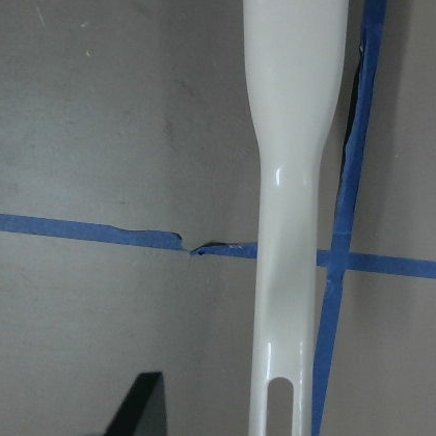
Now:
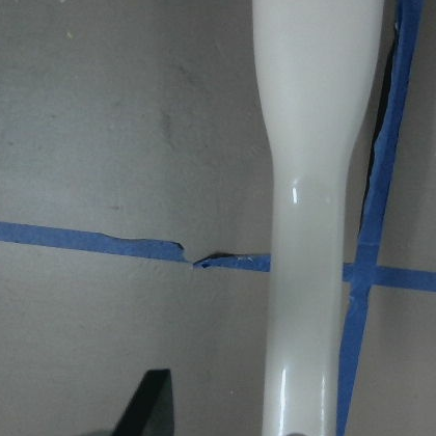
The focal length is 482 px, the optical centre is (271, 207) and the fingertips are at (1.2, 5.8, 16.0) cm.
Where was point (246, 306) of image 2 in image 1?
[236, 290]
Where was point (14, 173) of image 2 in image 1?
[34, 173]
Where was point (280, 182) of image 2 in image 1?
[265, 174]
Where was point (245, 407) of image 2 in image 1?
[235, 383]
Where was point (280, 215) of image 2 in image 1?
[266, 201]
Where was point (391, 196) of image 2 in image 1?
[360, 192]
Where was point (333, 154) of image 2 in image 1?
[308, 150]
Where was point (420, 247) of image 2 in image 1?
[386, 235]
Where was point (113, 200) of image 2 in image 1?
[121, 196]
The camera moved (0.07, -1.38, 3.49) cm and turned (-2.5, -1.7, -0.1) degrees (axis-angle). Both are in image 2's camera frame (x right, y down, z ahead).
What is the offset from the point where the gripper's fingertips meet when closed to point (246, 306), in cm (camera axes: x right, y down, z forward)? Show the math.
Match in image 1: (236, 290)
Lens distortion: small
Without the rotation = (236, 290) rotated by (2.5, 1.7, 0.1) degrees = (250, 268)
Parallax in y = 268 − 306 = -38 px
Pixels from centre = 268 − 207 = 61 px
Depth = (focal length × move down − pixels from centre × move ahead) / parallax = (482 × (-1.38) − 61 × 3.49) / (-38) = (-665.16 − 212.89) / (-38) = -878.05 / (-38) = 23.1 cm
Right of the camera = (x − centre x) × depth / focal length = (246 − 271) × 23.1 / 482 = -1.2 cm
Down from the camera = (y − centre y) × depth / focal length = (306 − 207) × 23.1 / 482 = 4.7 cm
Offset = (right, down, depth) − fingertips = (-1.2, 4.7, 23.1) − (1.2, 5.8, 16.0) = (-2.4, -1.1, 7.1) cm
Between the fingers? no
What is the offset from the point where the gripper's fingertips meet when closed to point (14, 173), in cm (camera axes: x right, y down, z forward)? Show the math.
Match in image 1: (34, 173)
Lens distortion: small
Without the rotation = (34, 173) rotated by (2.5, 1.7, 0.1) degrees = (51, 152)
Parallax in x = 51 − 14 = 37 px
Pixels from centre = 51 − 271 = -220 px
Depth = (focal length × move right − pixels from centre × move ahead) / parallax = (482 × 0.07 − (-220) × 3.49) / 37 = (33.74 − (-767.8)) / 37 = 801.54 / 37 = 21.7 cm
Right of the camera = (x − centre x) × depth / focal length = (14 − 271) × 21.7 / 482 = -11.6 cm
Down from the camera = (y − centre y) × depth / focal length = (173 − 207) × 21.7 / 482 = -1.5 cm
Offset = (right, down, depth) − fingertips = (-11.6, -1.5, 21.7) − (1.2, 5.8, 16.0) = (-12.8, -7.3, 5.7) cm
Between the fingers? no
